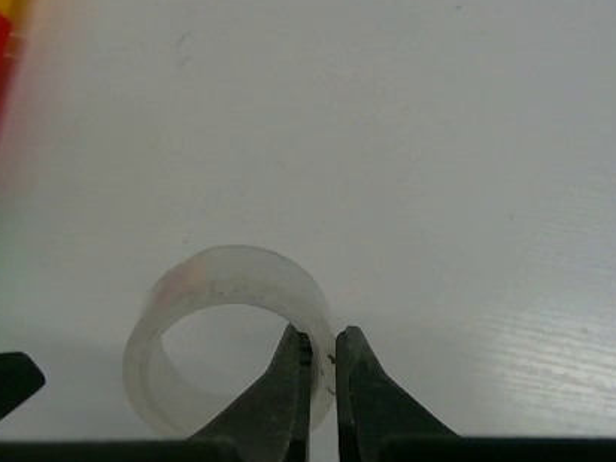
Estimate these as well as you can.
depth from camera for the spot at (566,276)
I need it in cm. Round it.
30 cm.

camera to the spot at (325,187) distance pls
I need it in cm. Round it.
34 cm.

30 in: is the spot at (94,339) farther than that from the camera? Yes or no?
No.

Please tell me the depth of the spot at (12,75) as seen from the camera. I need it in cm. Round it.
42 cm.

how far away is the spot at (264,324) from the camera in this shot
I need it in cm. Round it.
33 cm.

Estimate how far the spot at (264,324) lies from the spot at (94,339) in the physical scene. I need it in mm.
109 mm.

